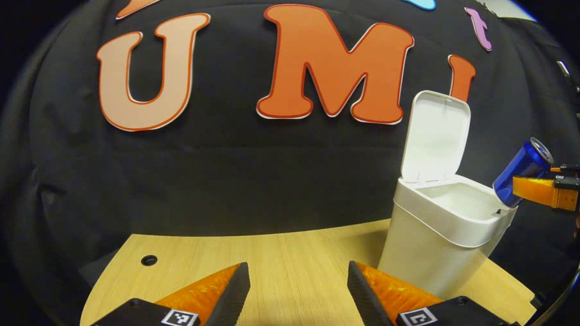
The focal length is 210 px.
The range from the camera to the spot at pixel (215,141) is 43.2 cm.
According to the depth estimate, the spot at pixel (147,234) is 48.4 cm from the camera.
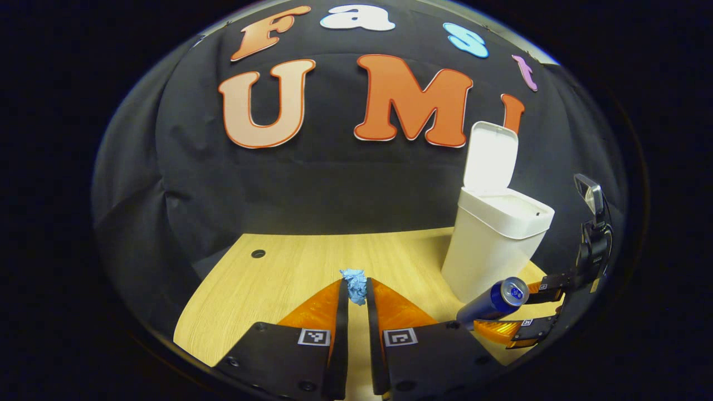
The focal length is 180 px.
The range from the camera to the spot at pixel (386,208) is 58.6 cm.
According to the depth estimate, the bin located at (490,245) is 27.2 cm from the camera.
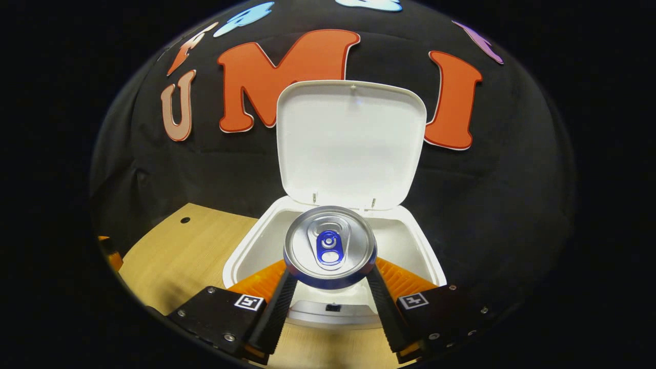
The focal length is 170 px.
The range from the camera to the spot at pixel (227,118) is 32.7 cm.
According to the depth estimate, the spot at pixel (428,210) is 44.6 cm from the camera.
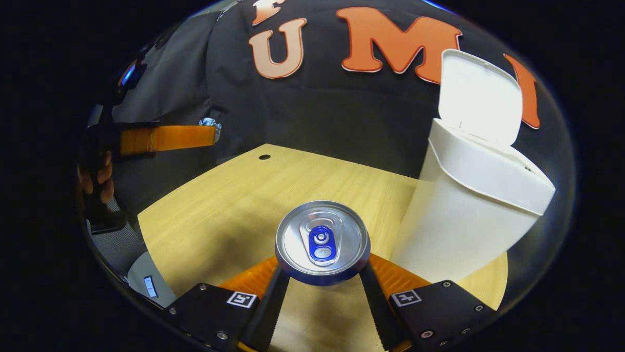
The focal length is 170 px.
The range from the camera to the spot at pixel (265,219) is 37.2 cm.
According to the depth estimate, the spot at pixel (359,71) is 36.9 cm from the camera.
